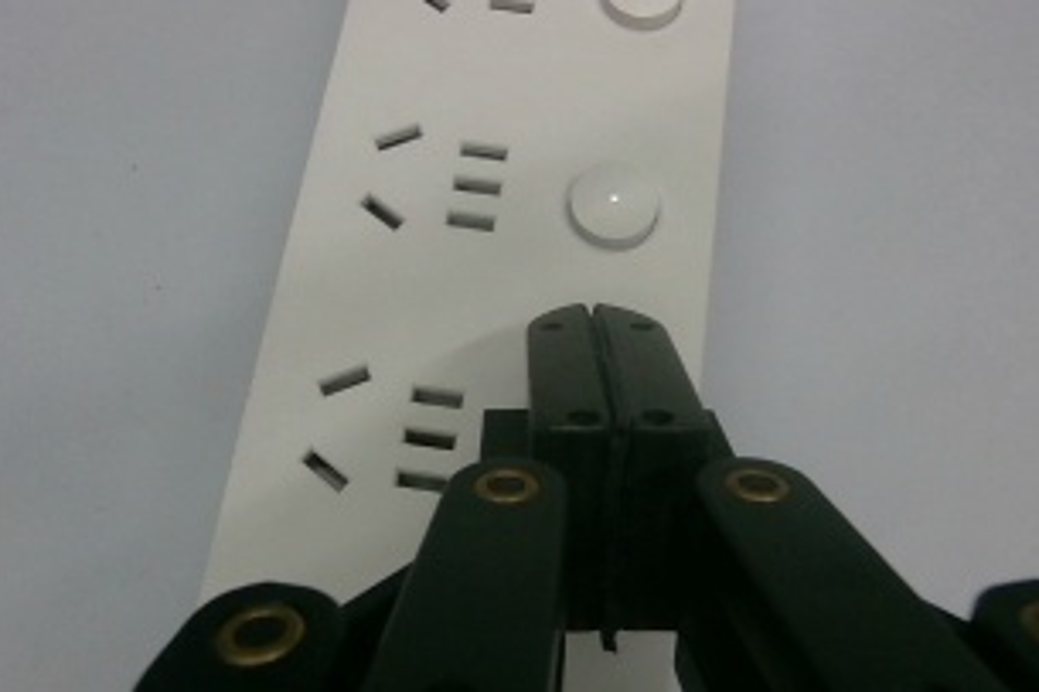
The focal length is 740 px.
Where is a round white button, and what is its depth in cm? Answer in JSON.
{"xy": [611, 206], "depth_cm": 11.9}
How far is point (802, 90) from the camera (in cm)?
16.5
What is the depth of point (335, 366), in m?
0.113
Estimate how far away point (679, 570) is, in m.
0.082
